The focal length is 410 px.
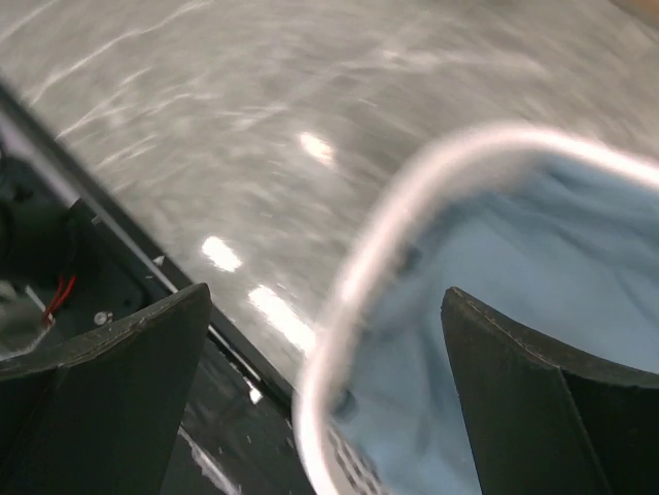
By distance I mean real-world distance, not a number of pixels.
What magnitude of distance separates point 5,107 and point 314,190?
1.056 feet

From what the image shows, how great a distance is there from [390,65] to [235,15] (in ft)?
0.497

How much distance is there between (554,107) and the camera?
0.305 m

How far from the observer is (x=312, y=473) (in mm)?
212

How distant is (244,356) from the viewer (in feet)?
1.031

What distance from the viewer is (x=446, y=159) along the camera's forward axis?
0.230 m

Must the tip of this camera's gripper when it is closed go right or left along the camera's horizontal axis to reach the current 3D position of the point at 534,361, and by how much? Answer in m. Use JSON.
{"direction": "right", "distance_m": 0.045}

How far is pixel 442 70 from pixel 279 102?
0.446 feet

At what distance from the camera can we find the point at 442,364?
255 millimetres

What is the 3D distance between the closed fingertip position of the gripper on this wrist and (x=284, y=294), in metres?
0.173

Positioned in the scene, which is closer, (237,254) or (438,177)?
(438,177)

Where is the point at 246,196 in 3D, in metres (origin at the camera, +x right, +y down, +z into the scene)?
(-0.075, -0.041, 0.334)

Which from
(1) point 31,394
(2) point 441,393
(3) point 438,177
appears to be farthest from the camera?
(2) point 441,393

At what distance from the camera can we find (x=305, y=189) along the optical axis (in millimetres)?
327

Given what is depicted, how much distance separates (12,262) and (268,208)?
0.617ft

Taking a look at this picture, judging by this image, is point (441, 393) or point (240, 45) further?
point (240, 45)

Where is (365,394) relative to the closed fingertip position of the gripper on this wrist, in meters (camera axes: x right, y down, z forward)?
(0.022, 0.075, 0.103)

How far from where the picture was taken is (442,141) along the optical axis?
31.4 cm

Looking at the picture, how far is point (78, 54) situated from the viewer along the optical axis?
0.384 metres

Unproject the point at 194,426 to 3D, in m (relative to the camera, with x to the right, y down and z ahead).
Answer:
(-0.110, 0.138, 0.307)

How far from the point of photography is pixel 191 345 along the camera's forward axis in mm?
132

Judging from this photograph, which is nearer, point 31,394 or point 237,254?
point 31,394

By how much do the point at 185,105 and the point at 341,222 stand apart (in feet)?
0.582

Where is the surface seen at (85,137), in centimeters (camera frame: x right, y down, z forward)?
(-23.2, -9.9, 36.9)

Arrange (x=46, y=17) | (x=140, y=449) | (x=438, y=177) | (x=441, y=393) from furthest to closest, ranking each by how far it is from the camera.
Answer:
(x=46, y=17), (x=441, y=393), (x=438, y=177), (x=140, y=449)

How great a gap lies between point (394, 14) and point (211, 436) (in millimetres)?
369

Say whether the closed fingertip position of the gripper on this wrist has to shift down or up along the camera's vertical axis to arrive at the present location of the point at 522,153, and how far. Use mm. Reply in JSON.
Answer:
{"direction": "up", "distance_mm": 71}
